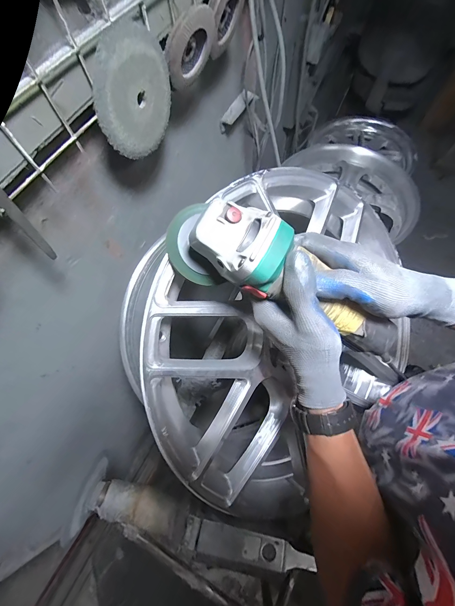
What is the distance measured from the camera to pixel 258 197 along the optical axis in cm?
36.5

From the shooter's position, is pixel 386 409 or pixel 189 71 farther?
pixel 189 71

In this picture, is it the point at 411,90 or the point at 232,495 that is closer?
the point at 232,495

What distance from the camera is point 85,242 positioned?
1.362 feet

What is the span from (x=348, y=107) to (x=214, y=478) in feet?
6.52

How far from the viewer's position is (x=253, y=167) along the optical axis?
2.629 feet

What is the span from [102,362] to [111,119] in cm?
47.9

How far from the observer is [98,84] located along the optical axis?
10.84 inches

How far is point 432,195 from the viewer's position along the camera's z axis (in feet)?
4.77

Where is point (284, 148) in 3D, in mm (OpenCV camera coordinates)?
(290, -785, 1328)

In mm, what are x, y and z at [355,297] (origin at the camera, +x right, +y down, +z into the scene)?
(117, -5, 237)

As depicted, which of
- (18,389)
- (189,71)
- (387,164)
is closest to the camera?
(189,71)

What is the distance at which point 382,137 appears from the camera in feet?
3.96

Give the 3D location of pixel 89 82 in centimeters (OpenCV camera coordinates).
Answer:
(-14.4, -23.0, 27.2)

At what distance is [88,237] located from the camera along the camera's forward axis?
41.7cm

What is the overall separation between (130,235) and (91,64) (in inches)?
10.76

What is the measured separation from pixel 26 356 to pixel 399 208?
41.74 inches

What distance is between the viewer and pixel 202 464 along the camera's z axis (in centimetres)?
33.4

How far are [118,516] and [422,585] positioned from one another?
18.04 inches

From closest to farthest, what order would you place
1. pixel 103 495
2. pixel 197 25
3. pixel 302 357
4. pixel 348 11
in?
pixel 302 357 < pixel 197 25 < pixel 103 495 < pixel 348 11

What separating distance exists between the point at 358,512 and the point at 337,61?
1.80 meters

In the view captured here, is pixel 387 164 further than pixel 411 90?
No

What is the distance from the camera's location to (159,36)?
1.090ft
